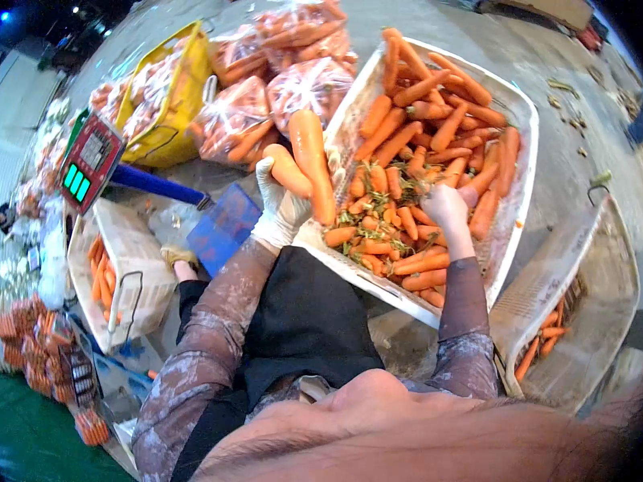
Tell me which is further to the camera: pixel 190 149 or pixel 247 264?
pixel 190 149

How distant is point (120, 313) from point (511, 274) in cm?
145.3

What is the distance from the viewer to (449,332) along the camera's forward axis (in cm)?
36.8

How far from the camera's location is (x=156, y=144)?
0.710m

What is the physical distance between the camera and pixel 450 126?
22.22 inches

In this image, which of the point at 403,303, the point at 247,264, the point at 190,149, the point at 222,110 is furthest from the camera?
the point at 190,149

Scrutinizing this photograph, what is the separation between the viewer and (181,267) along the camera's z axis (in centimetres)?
82.3

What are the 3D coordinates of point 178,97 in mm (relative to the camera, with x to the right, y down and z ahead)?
(-495, -520, 662)

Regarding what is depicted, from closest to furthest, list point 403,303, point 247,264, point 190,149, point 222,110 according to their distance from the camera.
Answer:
point 247,264, point 403,303, point 222,110, point 190,149

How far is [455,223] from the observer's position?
0.393 m

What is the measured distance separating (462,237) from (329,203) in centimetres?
24.9

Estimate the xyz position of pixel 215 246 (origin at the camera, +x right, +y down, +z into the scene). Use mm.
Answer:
(-373, 16, 819)

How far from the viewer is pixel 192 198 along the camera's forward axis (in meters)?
0.813

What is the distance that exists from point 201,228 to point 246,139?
36.7cm

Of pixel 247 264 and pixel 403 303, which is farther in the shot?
pixel 403 303

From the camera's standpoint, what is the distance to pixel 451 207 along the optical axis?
401 mm

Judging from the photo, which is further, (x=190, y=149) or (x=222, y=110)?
(x=190, y=149)

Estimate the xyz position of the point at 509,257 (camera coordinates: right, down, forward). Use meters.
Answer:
(0.389, 0.030, 0.401)

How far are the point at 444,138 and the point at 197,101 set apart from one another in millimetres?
867

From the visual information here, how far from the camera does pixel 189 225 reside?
0.973 meters

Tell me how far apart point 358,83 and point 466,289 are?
0.490 meters

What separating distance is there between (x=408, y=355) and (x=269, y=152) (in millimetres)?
733

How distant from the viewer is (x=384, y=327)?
0.748 m
